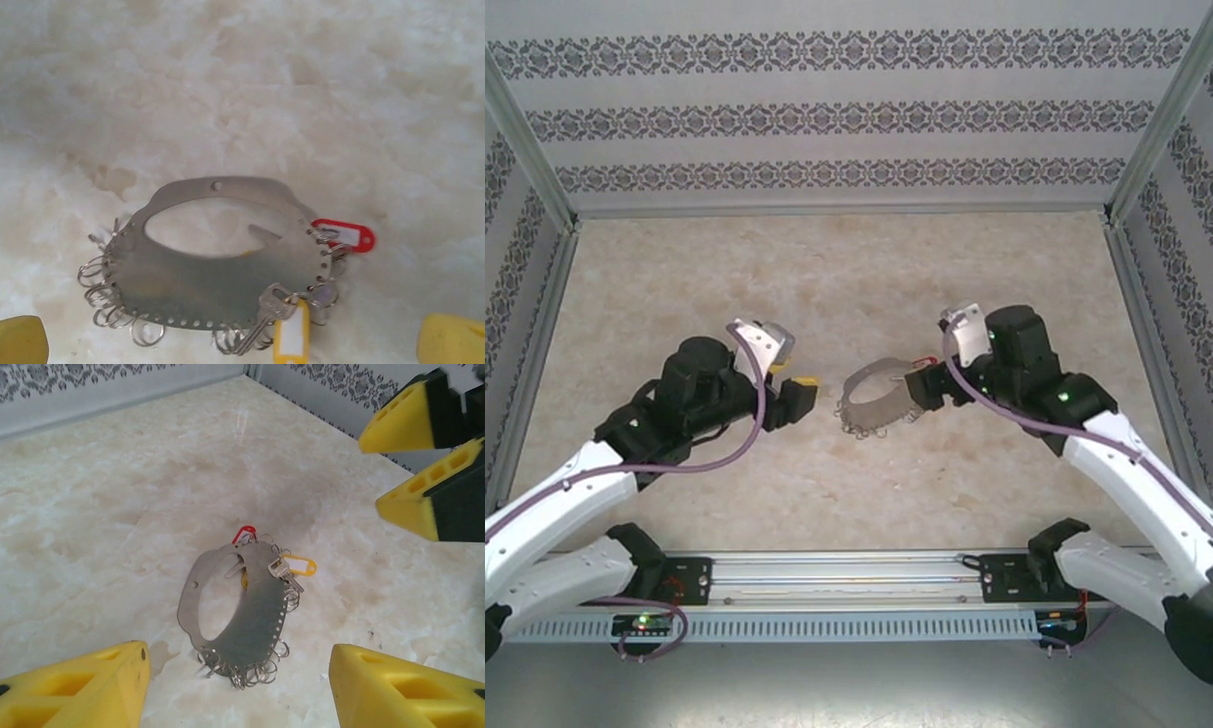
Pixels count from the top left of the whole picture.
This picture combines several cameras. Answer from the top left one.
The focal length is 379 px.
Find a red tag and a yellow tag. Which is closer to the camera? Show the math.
Red tag: pixel (346, 237), depth ~ 28.5 cm
Yellow tag: pixel (290, 343), depth ~ 23.5 cm
Compare the depths: 23.5 < 28.5
Closer: yellow tag
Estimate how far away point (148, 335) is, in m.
0.272
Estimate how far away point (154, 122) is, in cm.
34.7
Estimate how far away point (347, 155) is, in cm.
31.3
